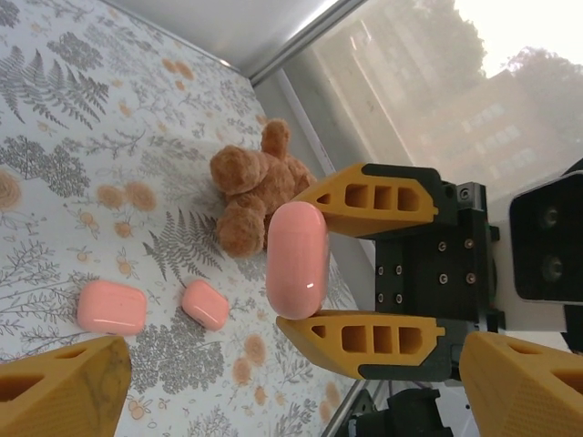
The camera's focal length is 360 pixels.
Compared to 1 cm, is the salmon-pink rounded charging case seen at (298, 249) wider?
(A) No
(B) Yes
B
Need the farther of the salmon-pink rounded charging case seen at (298, 249) and the brown teddy bear from the camera.
(A) the brown teddy bear
(B) the salmon-pink rounded charging case
A
Next, the distance between the brown teddy bear seen at (243, 177) and the salmon-pink rounded charging case seen at (298, 249).
(A) 55 cm
(B) 32 cm
B
Estimate the actual length of the salmon-pink rounded charging case seen at (298, 249).
(A) 4 cm
(B) 3 cm
A
